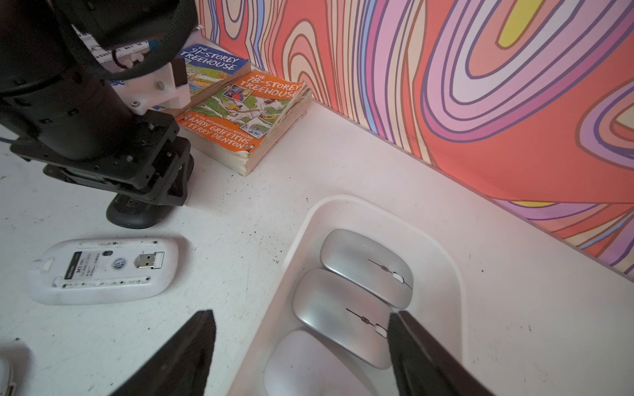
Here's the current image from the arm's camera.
more distant of the spot at <243, 141> / the spot at <344, 53> - the spot at <344, 53>
the spot at <539, 208> distance from lens - 38.9 centimeters
the spot at <203, 104> to the spot at <344, 53> dist - 26.7 centimeters
